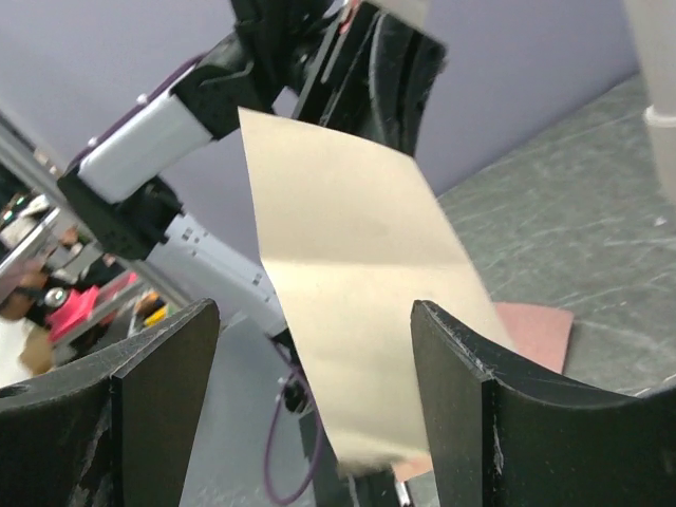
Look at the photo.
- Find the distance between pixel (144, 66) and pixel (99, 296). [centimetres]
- roughly 96.0 cm
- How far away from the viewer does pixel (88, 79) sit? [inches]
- 28.9 in from the camera.
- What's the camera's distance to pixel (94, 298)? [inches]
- Its depth is about 57.5 in.
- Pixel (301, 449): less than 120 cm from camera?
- yes
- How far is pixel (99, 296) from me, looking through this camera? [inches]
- It's 57.4 in away.
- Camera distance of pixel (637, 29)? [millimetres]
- The depth is 217 mm.
